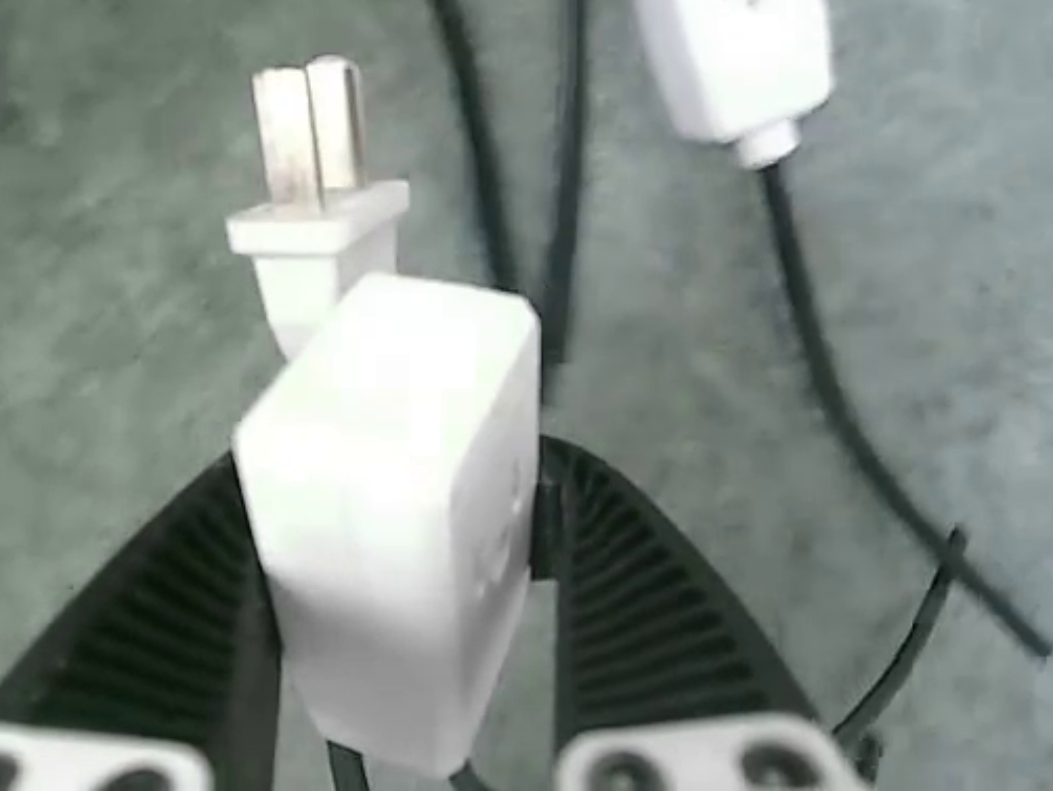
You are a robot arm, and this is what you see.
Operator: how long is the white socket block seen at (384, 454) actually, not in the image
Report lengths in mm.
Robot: 61 mm.
